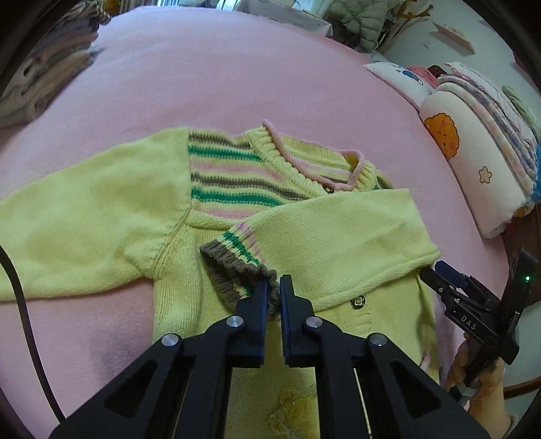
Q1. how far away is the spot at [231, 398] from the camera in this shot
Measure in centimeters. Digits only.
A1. 9.8

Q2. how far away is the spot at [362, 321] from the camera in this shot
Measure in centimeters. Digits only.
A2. 14.8

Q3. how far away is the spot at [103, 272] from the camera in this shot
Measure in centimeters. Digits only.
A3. 10.0

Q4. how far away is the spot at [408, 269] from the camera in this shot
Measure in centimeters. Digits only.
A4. 16.1

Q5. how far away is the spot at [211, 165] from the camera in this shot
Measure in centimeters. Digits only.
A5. 16.1

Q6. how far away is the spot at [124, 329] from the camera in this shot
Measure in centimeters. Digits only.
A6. 9.6

